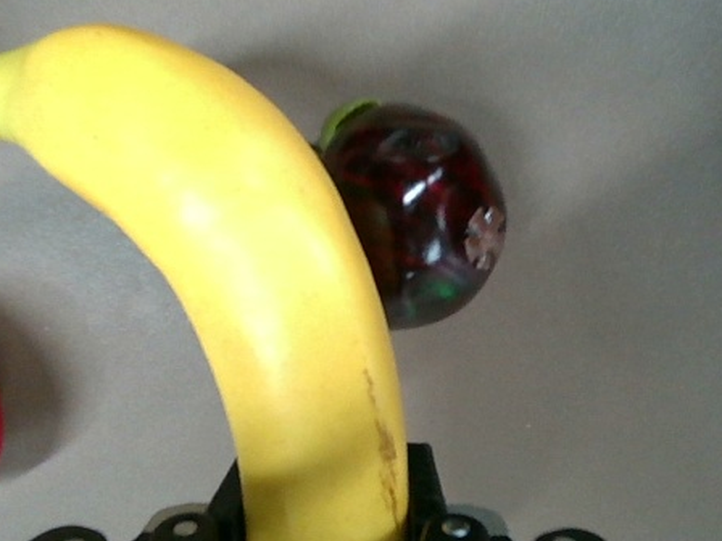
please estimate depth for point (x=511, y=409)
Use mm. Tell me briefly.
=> The camera is separated from point (x=511, y=409) by 221 millimeters.
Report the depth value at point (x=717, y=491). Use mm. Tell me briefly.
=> Relative to the camera, point (x=717, y=491) sits at a depth of 222 millimeters.
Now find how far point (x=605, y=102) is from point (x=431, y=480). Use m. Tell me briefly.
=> The distance from point (x=431, y=480) to point (x=605, y=102) is 0.130 meters.
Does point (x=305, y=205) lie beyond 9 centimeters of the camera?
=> yes
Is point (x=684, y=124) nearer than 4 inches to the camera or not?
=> no
